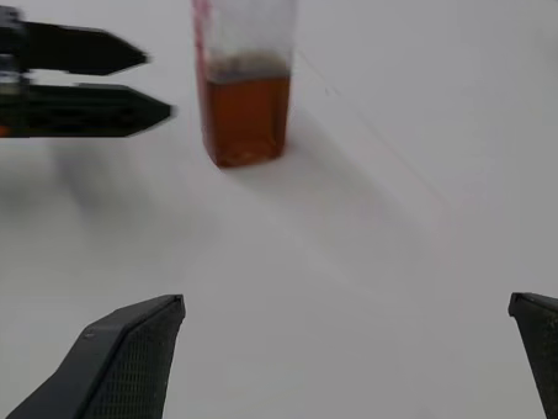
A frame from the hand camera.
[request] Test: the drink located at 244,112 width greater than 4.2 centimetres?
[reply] yes
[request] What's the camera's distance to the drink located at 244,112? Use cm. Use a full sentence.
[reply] Along the camera's viewing axis, the drink located at 244,112 is 32.7 centimetres out.
